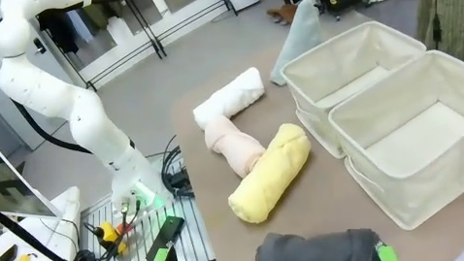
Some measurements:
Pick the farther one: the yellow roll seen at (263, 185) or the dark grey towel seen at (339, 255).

the yellow roll

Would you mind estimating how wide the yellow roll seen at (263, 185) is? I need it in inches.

3.0 in

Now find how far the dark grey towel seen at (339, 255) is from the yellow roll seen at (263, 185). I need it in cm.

22.0 cm

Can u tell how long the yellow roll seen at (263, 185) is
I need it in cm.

21.7 cm

